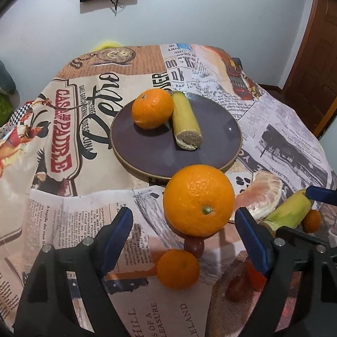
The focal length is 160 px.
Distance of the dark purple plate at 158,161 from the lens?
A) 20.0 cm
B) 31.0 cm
A

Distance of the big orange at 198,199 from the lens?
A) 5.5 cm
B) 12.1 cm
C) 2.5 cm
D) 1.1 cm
B

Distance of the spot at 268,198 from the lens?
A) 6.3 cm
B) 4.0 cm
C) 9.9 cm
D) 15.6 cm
D

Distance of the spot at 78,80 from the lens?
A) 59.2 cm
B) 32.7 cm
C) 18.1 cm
B

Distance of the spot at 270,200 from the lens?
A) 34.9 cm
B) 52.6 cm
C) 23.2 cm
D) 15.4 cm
D

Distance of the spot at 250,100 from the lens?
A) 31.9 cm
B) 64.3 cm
A

